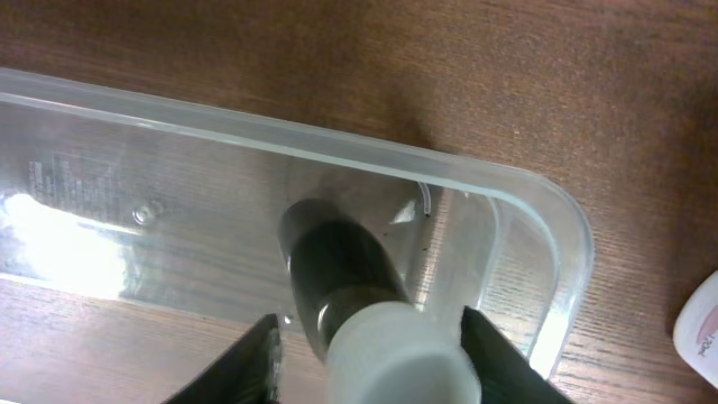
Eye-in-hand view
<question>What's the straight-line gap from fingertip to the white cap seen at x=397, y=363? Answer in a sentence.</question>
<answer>The white cap seen at x=397, y=363 is located 1.2 inches from the end effector's fingertips.</answer>
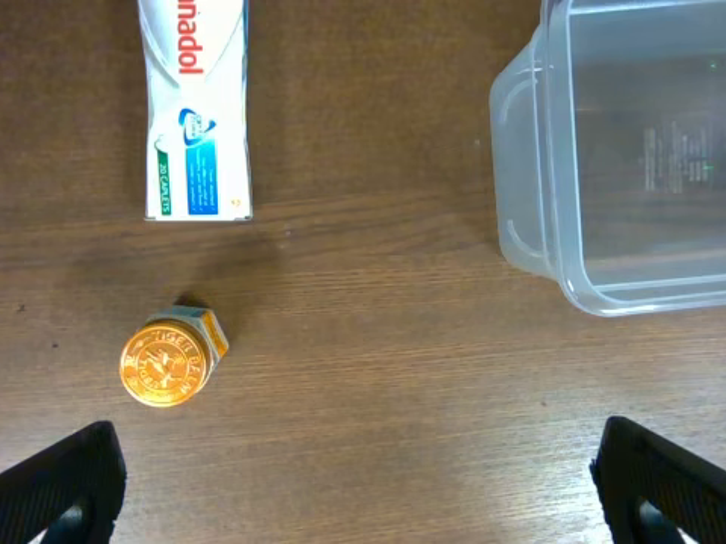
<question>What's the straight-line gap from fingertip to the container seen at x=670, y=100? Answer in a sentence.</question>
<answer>The container seen at x=670, y=100 is located 11.5 inches from the end effector's fingertips.</answer>
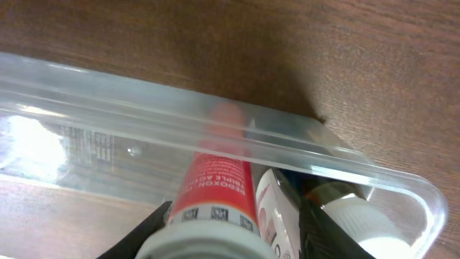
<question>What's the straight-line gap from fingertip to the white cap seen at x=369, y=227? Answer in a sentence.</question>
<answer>The white cap seen at x=369, y=227 is located 2.0 inches from the end effector's fingertips.</answer>
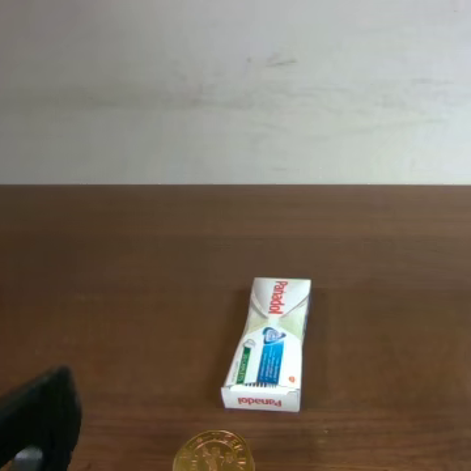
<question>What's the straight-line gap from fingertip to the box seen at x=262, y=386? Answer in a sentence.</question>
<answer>The box seen at x=262, y=386 is located 7.5 inches from the end effector's fingertips.</answer>
